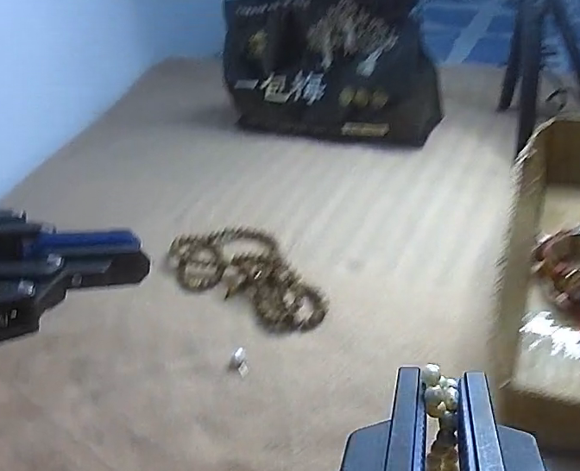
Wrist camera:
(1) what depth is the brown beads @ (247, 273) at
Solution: 398 millimeters
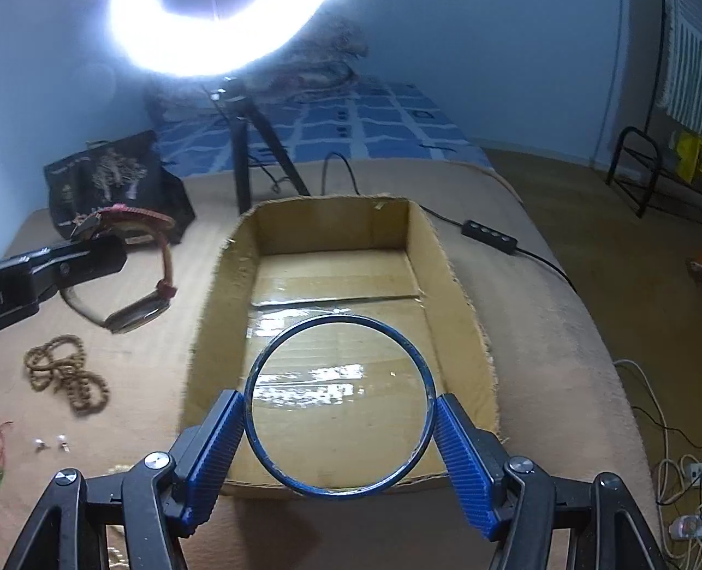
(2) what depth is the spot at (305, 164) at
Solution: 551 millimeters
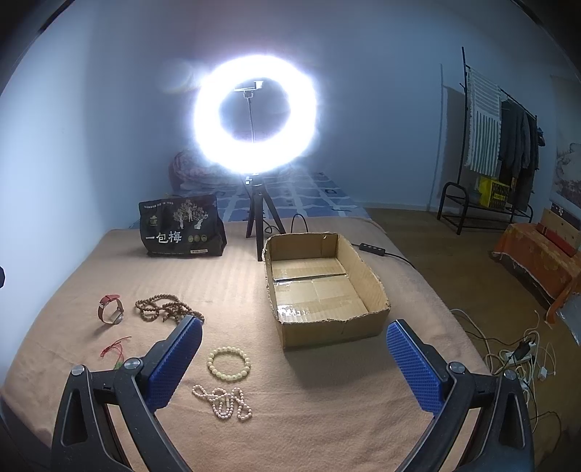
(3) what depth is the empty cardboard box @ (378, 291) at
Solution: 344 millimeters
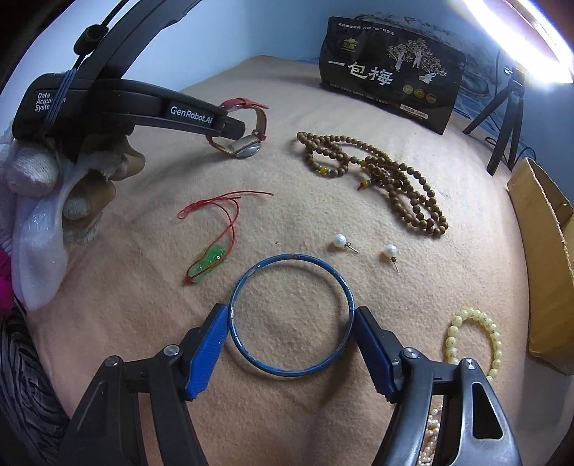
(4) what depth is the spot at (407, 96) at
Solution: 245 millimeters
